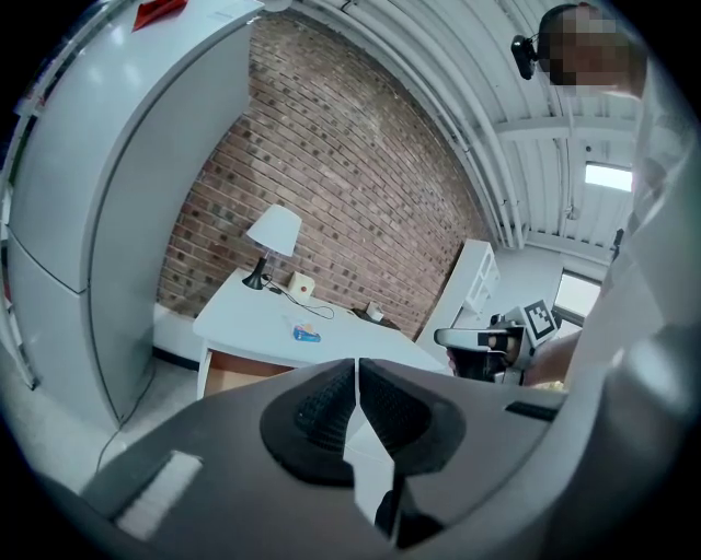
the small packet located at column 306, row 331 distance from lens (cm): 52
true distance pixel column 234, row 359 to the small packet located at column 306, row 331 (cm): 25
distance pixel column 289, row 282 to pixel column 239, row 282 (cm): 34
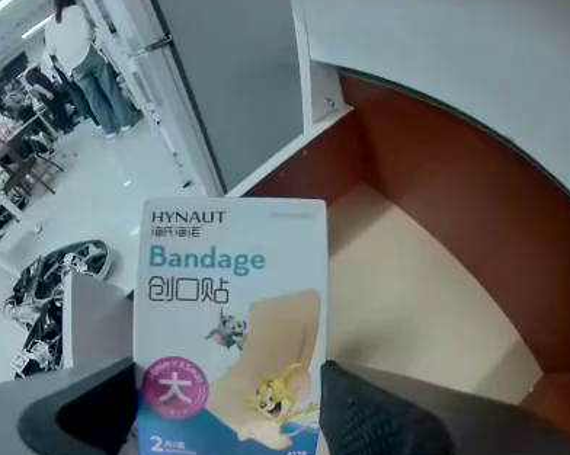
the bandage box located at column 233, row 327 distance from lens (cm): 8
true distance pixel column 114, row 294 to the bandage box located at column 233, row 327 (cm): 16
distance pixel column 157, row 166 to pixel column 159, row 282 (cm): 149
